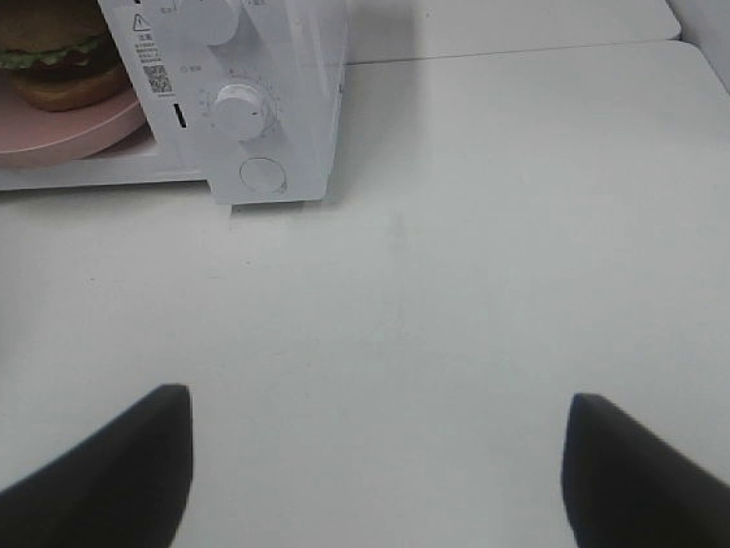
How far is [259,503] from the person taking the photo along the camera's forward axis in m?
0.381

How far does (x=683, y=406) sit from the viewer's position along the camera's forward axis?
0.389 metres

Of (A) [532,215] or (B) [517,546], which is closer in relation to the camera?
(B) [517,546]

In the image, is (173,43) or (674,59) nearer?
(173,43)

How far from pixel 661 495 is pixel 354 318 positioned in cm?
37.7

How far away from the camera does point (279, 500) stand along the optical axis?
0.380 meters

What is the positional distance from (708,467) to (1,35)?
2.029ft

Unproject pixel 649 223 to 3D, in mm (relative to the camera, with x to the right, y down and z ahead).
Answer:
(217, -39, 492)

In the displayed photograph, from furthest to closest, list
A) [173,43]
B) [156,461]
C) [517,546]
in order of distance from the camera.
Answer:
[173,43]
[517,546]
[156,461]

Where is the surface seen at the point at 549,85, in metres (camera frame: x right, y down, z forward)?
(0.179, -0.182, 0.624)

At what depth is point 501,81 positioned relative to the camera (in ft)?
2.091

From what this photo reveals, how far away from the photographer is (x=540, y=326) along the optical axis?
0.440 metres

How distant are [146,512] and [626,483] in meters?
0.071

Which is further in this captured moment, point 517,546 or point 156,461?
point 517,546

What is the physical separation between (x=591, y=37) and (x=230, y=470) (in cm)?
55.6

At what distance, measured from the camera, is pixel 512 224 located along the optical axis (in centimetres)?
50.6

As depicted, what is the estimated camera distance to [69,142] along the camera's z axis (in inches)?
20.82

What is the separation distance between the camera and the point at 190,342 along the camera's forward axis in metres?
0.464

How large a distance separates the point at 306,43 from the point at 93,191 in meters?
0.254

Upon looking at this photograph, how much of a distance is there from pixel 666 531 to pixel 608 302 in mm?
382

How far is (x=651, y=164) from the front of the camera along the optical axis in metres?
0.534

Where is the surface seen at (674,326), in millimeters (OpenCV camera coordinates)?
(205, 34, 428)

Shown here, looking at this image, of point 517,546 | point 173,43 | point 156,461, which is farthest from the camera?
point 173,43
